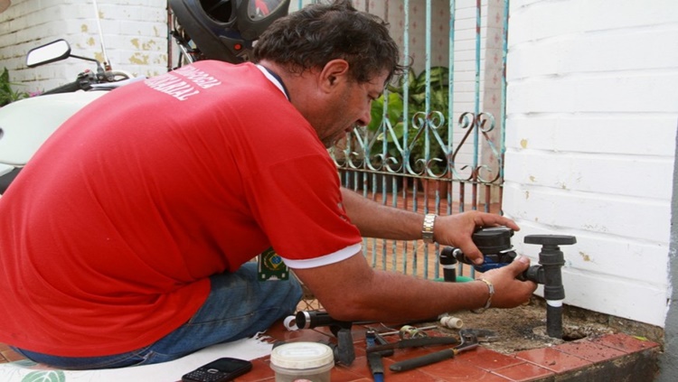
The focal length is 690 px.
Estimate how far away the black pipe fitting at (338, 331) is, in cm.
233.8
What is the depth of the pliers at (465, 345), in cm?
229.6
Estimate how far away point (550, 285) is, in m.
2.455
